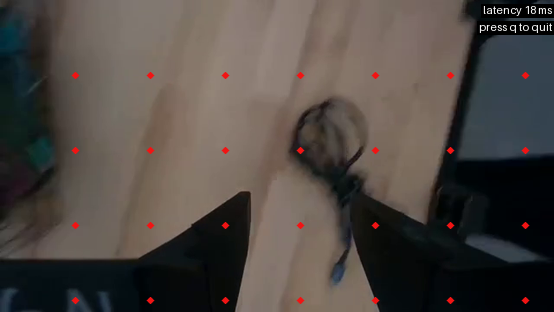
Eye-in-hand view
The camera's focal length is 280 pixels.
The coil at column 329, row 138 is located 22 centimeters from the end effector's fingertips.
